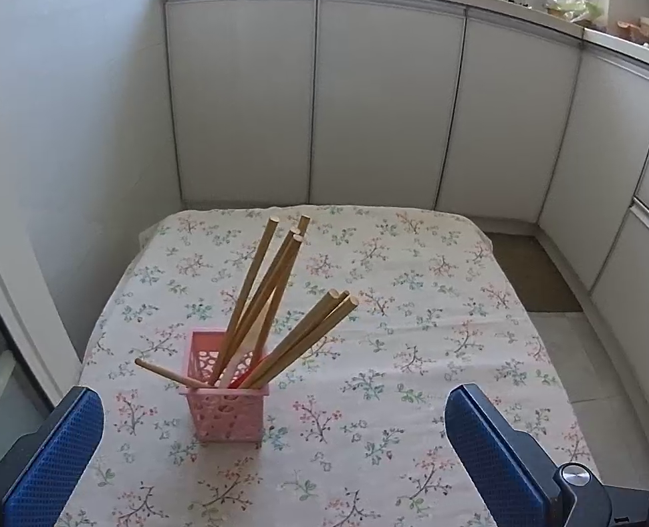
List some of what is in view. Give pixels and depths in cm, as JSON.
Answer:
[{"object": "pink basket", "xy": [228, 413], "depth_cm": 35.3}, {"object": "floral desk", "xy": [340, 502], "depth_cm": 34.9}]

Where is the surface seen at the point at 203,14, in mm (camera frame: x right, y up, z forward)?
(-296, 656, 901)

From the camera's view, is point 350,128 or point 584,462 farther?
point 350,128

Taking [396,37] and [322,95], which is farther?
[322,95]

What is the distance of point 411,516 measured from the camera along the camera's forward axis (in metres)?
0.341

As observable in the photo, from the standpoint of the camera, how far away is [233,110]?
107.2cm

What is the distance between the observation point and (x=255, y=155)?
1.156 meters

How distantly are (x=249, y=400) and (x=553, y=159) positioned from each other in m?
1.255

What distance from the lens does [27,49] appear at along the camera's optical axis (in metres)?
0.395

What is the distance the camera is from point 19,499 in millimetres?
54

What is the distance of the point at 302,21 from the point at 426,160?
53.6cm

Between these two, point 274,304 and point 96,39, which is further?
point 96,39

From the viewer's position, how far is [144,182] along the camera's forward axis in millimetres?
918

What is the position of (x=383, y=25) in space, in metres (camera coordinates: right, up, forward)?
(0.169, 0.619, 0.940)

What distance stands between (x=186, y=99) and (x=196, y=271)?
2.204ft

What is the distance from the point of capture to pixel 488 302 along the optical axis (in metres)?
0.603

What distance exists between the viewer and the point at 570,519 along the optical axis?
0.055 m

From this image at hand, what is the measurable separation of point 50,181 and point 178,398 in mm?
385
